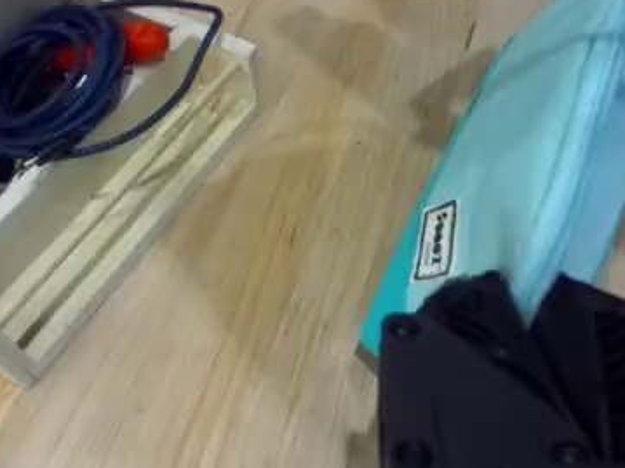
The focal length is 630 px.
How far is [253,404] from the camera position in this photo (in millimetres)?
260

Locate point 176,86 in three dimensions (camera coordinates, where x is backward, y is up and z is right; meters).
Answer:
(-0.318, 0.072, -0.066)

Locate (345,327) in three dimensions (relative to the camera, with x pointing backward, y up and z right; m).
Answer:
(-0.276, -0.041, 0.015)

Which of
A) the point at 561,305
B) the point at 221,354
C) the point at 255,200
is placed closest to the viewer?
the point at 561,305

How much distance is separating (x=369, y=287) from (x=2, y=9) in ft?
0.69

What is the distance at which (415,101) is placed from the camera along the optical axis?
0.35m

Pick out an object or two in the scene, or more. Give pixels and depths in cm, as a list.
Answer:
- bag (557, 148): 19.0 cm

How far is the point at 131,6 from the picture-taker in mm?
335

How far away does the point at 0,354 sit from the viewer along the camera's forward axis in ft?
0.81

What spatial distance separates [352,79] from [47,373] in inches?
8.48

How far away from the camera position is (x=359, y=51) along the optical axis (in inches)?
14.70

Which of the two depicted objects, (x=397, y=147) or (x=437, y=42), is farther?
(x=437, y=42)

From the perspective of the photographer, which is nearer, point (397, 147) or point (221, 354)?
point (221, 354)

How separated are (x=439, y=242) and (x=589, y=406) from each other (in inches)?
3.28

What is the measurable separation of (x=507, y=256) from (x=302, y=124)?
0.18 meters

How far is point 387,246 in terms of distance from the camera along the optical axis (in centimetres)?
29.8

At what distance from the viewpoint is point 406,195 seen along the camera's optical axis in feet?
1.03

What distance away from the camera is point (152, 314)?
285 mm
